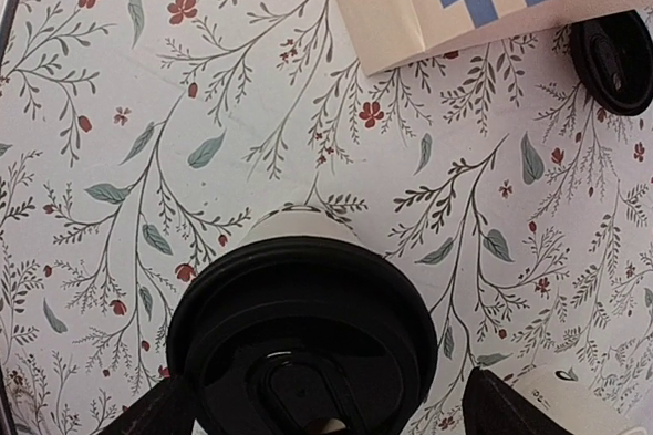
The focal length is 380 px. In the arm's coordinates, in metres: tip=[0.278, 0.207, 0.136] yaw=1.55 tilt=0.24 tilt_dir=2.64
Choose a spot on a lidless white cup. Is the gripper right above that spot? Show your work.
Lidless white cup: pixel (547, 386)
Spot straight below the gripper: (325, 393)
Offset right in the image ≈ 0.186 m
Offset up in the image ≈ -0.127 m
Image right, in the arm's axes = (cos(yaw), sin(yaw)) = (cos(1.55), sin(1.55)) = (0.021, 1.000)
Image up, in the arm's axes = (-sin(yaw), cos(yaw)) = (-1.000, 0.021)
Move = offset right · image right + offset up · image up = 0.186 · (0.021, 1.000) + (-0.127) · (-1.000, 0.021) = (0.131, 0.183) m
Goal = tip + move = (0.278, 0.207) + (0.131, 0.183) = (0.409, 0.390) m
Length of the move = √(0.131² + 0.183²) = 0.225 m
Lined up (within 0.02 m)? 0.225 ≥ 0.02, so no
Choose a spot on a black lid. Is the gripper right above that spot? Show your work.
Black lid: pixel (301, 339)
Spot straight below the gripper: (325, 393)
Offset right in the image ≈ -0.006 m
Offset up in the image ≈ 0.018 m
Image right, in the arm's axes = (cos(yaw), sin(yaw)) = (cos(1.55), sin(1.55)) = (0.021, 1.000)
Image up, in the arm's axes = (-sin(yaw), cos(yaw)) = (-1.000, 0.021)
Move = offset right · image right + offset up · image up = -0.006 · (0.021, 1.000) + 0.018 · (-1.000, 0.021) = (-0.018, -0.006) m
Goal = tip + move = (0.278, 0.207) + (-0.018, -0.006) = (0.260, 0.201) m
Length of the move = √((-0.018)² + (-0.006)²) = 0.019 m
Lined up (within 0.02 m)? 0.019 < 0.02, so yes
